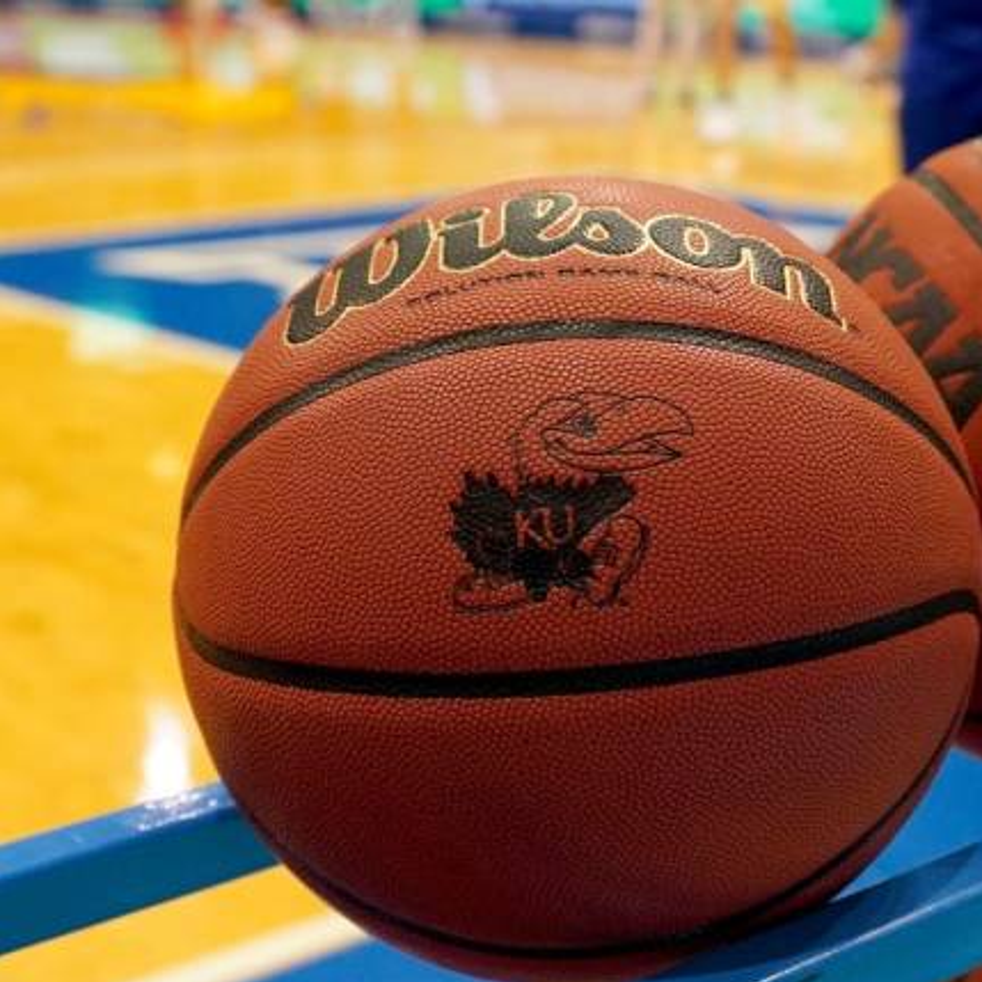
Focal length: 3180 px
1. Is the orange basketball at pixel x=580, y=577 less than 1700mm from the camera?
Yep
2. is the spot at x=969, y=268 further away than 400mm from cam
Yep
3. Kindly provide the distance between the spot at x=410, y=623 and the orange basketball at pixel x=580, y=577. (Unit: millimetres) Tell me briefly.
Looks like 51mm.
4. Tell me the distance from the camera to the spot at x=344, y=328. (Unit: millimetres) Tell me briefly.
966mm, roughly.
